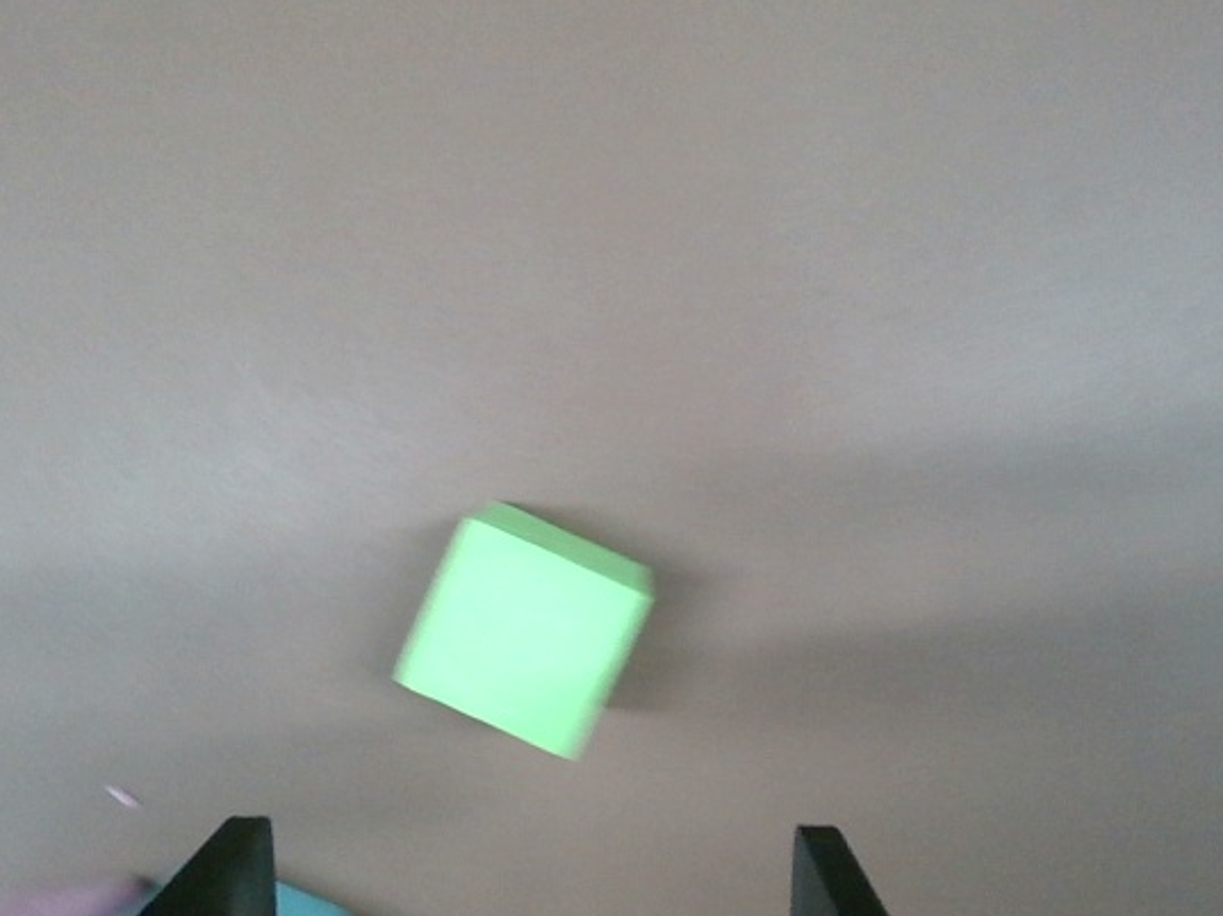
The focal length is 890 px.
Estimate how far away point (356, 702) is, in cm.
34.2
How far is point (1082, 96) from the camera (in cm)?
31.2
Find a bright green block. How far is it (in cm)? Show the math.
Position in the image: (534, 611)
Endpoints: (434, 585), (619, 669)
Size in pixels = sqrt((619 - 434)^2 + (669 - 585)^2) = 203 px
True size: about 6.4 cm
Depth = focal length * true size / size in pixels = 890 * 6.4 / 203 = 28.1 cm
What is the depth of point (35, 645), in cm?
34.6
